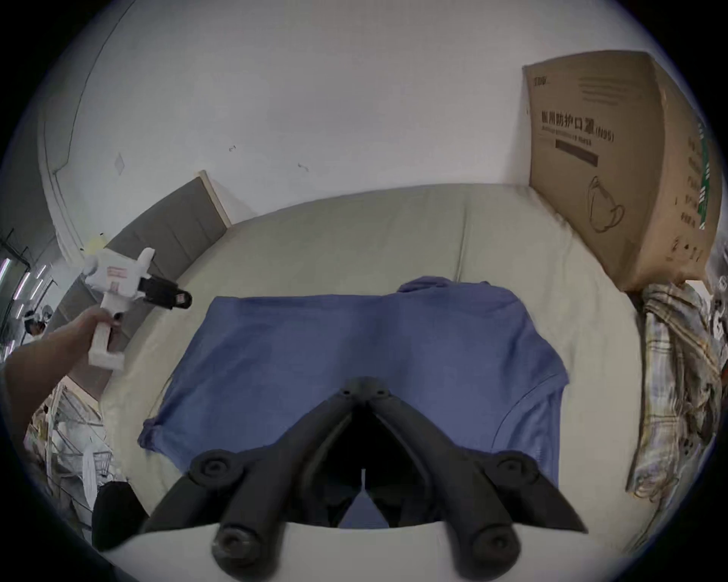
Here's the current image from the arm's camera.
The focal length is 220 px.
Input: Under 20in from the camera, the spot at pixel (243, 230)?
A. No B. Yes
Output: A. No
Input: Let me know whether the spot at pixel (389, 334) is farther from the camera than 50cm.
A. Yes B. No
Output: B. No
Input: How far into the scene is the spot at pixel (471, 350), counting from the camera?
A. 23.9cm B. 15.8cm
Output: A. 23.9cm
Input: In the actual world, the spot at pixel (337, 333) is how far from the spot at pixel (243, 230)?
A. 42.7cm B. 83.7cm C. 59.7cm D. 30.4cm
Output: B. 83.7cm
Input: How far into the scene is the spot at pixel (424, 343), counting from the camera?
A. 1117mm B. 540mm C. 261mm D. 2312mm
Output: C. 261mm
